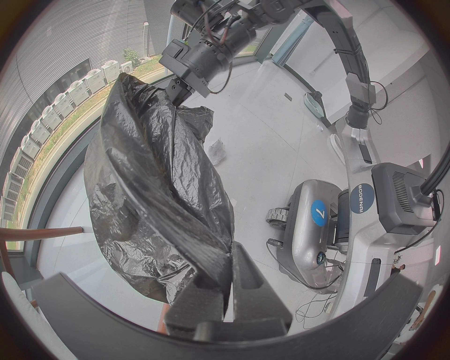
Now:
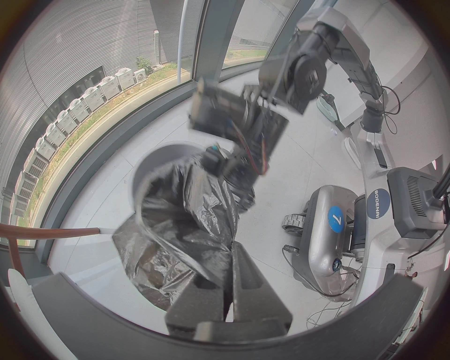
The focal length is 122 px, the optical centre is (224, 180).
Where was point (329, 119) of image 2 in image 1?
[315, 116]
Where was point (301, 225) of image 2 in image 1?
[284, 219]
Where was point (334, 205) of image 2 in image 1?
[317, 199]
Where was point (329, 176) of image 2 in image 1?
[313, 171]
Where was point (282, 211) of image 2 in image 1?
[266, 205]
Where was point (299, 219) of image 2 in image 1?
[283, 213]
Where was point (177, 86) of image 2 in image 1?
[163, 78]
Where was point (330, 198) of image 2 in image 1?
[313, 192]
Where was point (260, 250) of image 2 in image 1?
[244, 244]
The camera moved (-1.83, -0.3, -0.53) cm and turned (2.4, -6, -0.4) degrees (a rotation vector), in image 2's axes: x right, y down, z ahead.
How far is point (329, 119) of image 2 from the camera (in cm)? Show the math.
Match in image 1: (315, 116)
Lens distortion: too large to triangulate
Depth by eye ≈ 122.6 cm
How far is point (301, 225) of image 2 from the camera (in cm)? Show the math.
Match in image 1: (284, 219)
Lens distortion: too large to triangulate
Depth by eye ≈ 42.2 cm
